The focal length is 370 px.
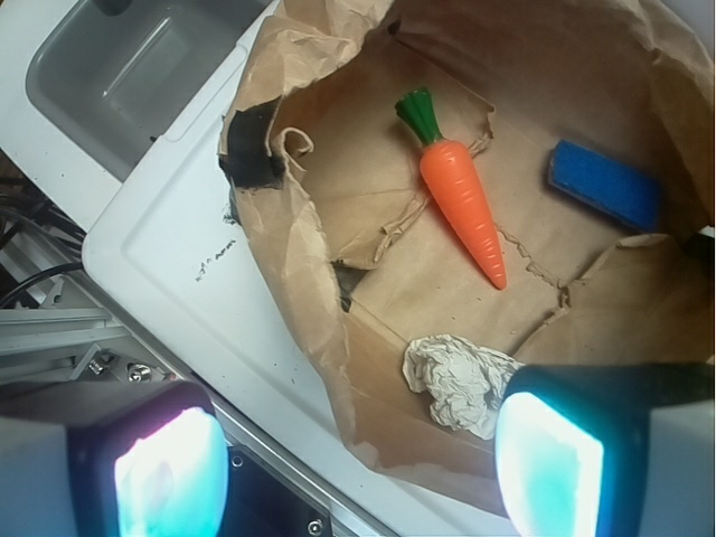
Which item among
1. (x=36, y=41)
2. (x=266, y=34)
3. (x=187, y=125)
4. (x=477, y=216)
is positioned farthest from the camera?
(x=36, y=41)

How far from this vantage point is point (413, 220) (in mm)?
229

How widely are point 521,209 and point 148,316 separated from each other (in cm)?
24.9

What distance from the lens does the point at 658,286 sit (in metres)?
0.212

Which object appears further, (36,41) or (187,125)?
(36,41)

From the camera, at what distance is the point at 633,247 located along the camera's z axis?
0.211 m

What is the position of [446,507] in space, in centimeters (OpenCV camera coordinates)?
(6.4, 14.1, 21.5)

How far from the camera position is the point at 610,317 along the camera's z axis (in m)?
0.218

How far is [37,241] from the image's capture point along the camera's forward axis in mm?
254

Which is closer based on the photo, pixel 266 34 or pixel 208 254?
pixel 266 34

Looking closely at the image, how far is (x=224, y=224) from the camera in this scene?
240 mm

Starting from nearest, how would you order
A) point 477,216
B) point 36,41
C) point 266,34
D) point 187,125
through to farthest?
point 266,34 < point 477,216 < point 187,125 < point 36,41

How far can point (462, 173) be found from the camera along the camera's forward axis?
0.665 ft

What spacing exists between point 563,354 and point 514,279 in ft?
0.177

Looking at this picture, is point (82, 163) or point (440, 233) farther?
point (82, 163)

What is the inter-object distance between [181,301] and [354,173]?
0.138 metres

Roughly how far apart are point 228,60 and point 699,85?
26.8cm

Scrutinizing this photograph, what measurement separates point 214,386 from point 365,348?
0.328 feet

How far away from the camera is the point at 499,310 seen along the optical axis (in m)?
0.226

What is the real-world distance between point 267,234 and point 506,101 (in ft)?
0.623

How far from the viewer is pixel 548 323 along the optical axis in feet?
0.720

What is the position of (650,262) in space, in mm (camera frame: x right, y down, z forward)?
(189, -7, 212)

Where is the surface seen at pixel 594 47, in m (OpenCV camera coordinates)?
(0.131, -0.117, 0.176)
